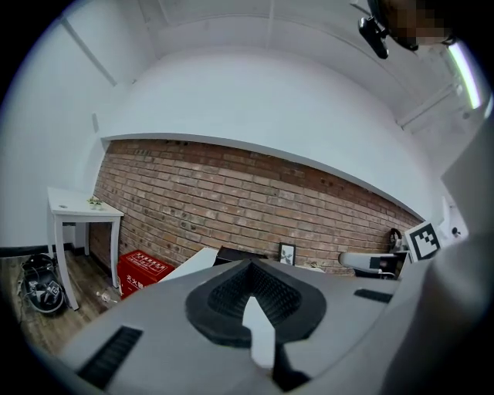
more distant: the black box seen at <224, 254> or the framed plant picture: The framed plant picture.
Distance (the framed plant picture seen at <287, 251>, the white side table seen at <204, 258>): 48.6 cm.
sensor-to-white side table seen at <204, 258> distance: 54.0 cm.
